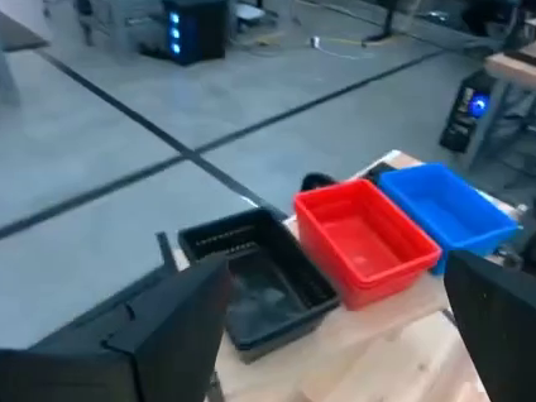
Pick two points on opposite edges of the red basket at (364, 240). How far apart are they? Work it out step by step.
Real size ≈ 16.0 cm
Edges: (328, 188), (403, 290)
Size in the image = √((403 − 328)² + (290 − 188)²) = 127 px
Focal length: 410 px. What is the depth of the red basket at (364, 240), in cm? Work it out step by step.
Depth = focal length × real size / size in the image = 410 × 16.0 / 127 = 51.7 cm
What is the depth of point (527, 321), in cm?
7.3
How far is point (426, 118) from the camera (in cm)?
314.4
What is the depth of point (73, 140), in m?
2.323
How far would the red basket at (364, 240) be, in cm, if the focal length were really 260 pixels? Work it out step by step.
Depth = focal length × real size / size in the image = 260 × 16.0 / 127 = 32.8 cm
